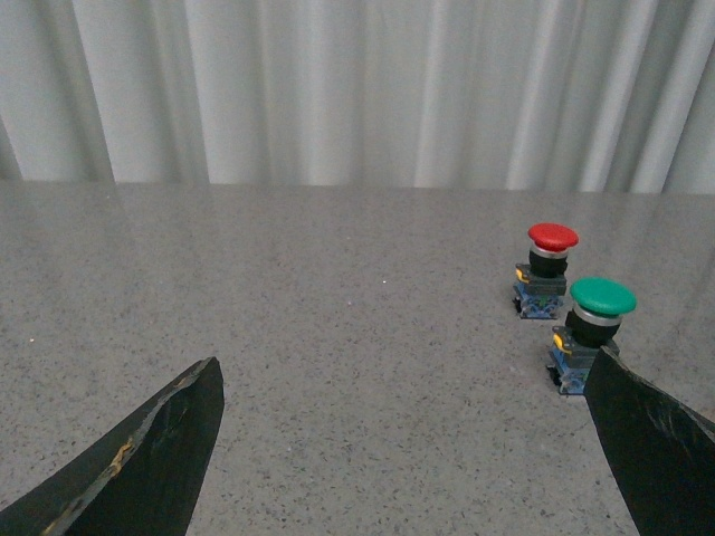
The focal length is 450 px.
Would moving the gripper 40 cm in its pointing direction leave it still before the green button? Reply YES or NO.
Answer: NO
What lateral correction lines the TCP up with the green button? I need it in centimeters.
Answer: 14.6 cm to the right
